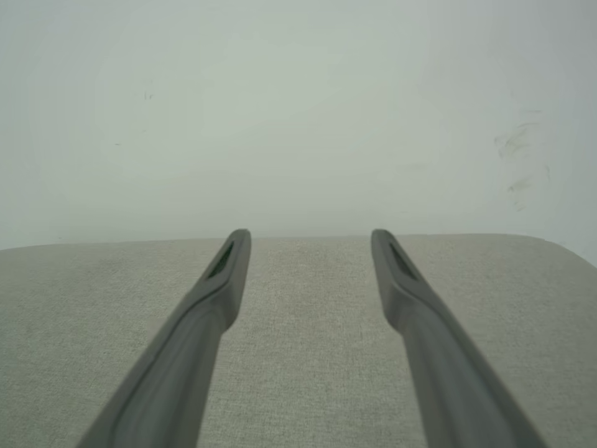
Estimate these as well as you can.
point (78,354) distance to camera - 12 inches
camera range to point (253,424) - 9 inches
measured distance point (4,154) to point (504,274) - 42 inches
